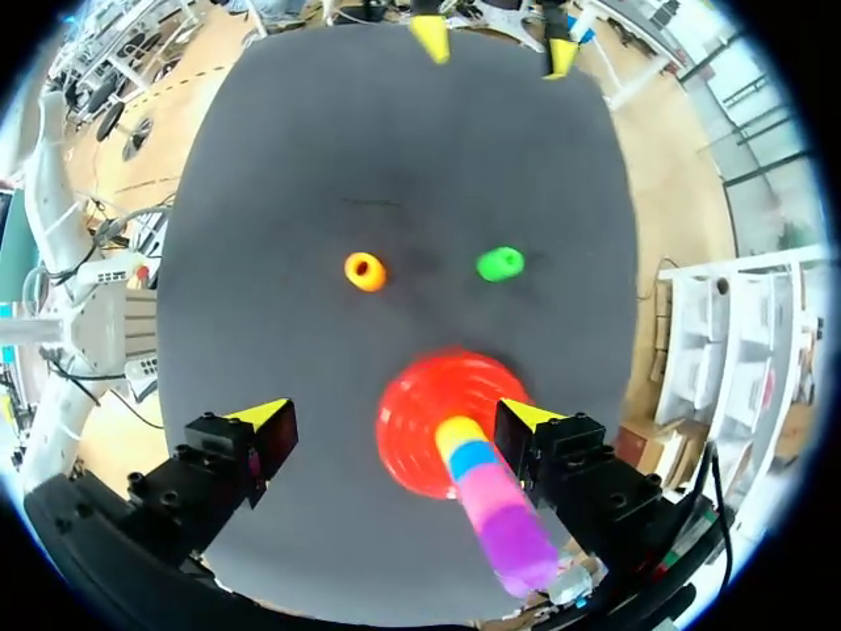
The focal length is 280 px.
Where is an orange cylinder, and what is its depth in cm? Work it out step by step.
Position in the image: (363, 268)
Endpoints: (353, 283), (377, 259)
Size in the image = sqrt((377 - 353)**2 + (283 - 259)**2) = 34 px
True size ~ 2.9 cm
Distance = focal length * true size / size in the image = 280 * 2.9 / 34 = 23.9 cm
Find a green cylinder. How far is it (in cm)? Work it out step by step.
Position in the image: (501, 263)
Endpoints: (495, 249), (505, 279)
Size in the image = sqrt((505 - 495)**2 + (279 - 249)**2) = 32 px
True size ~ 2.9 cm
Distance = focal length * true size / size in the image = 280 * 2.9 / 32 = 25.4 cm
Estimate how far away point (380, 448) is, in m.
0.267
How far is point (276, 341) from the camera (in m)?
0.287
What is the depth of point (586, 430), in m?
0.063
